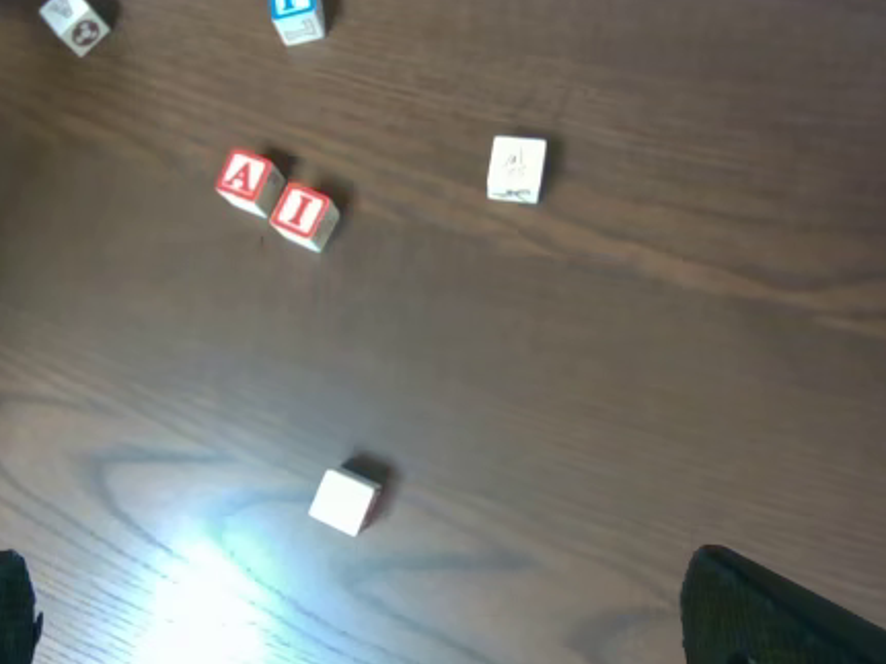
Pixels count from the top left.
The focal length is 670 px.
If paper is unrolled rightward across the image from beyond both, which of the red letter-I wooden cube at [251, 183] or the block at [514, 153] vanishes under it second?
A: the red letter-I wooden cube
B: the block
B
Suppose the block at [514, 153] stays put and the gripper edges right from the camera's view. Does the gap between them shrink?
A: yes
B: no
A
